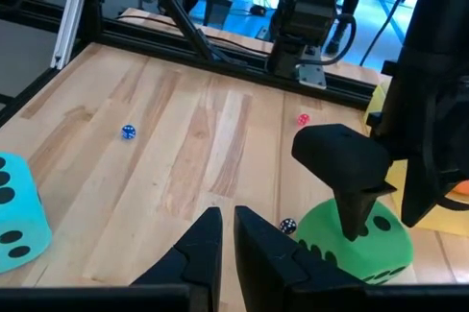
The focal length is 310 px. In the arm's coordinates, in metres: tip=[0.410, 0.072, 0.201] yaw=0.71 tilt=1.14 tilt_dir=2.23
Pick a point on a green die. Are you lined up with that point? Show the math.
Green die: at (373, 257)
Going straight down, the gripper lands: below the image
Gap right in the image ≈ 0.151 m
Gap up in the image ≈ 0.072 m
Image right, in the arm's axes = (cos(yaw), sin(yaw)) = (cos(0.71), sin(0.71)) = (0.758, 0.652)
Image up, in the arm's axes = (-sin(yaw), cos(yaw)) = (-0.652, 0.758)
Move = gap right × image right + gap up × image up = 0.151 × (0.758, 0.652) + 0.072 × (-0.652, 0.758) = (0.068, 0.153) m
Target = tip + move = (0.410, 0.072) + (0.068, 0.153) = (0.478, 0.225) m
Distance to move = √(0.068² + 0.153²) = 0.167 m
Lined up (within 0.02 m)? 0.167 ≥ 0.02, so no
